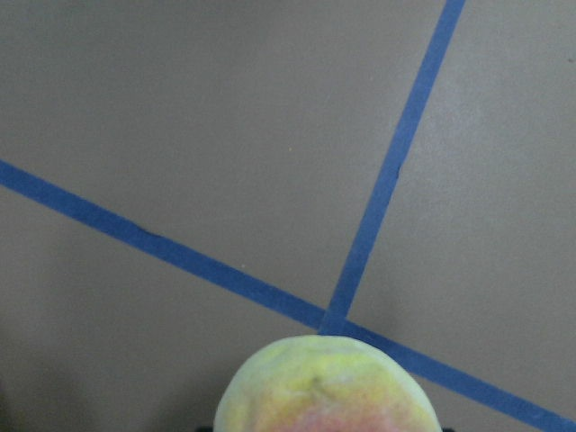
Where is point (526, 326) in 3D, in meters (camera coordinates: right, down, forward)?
(0.119, 0.056, 0.207)

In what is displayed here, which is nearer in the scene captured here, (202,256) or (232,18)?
(202,256)

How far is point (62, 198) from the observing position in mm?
191

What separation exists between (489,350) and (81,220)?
0.670 ft

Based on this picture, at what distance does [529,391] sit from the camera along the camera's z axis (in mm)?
202

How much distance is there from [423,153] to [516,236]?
64mm

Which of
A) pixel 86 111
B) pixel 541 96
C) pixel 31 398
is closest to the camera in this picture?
pixel 31 398

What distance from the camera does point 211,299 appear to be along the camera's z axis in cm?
19.2

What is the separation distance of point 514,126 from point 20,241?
0.253 meters

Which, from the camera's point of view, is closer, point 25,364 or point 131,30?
point 25,364

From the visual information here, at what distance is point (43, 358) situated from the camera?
0.589 feet

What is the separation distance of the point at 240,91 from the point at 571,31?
195 mm

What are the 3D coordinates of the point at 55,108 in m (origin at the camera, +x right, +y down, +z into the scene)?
(-0.111, -0.051, 0.198)

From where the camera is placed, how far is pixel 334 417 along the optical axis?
0.148 metres

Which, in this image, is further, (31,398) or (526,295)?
(526,295)

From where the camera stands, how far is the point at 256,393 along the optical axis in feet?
0.521

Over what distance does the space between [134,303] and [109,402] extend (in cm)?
4.3

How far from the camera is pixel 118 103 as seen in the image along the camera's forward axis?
202mm

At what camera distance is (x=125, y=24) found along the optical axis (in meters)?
0.209

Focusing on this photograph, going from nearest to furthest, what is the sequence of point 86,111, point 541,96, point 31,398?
point 31,398 → point 86,111 → point 541,96

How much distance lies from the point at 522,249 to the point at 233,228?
0.148m

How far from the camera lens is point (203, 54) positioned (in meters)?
0.211

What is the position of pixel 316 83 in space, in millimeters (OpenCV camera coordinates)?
(15, -68, 216)
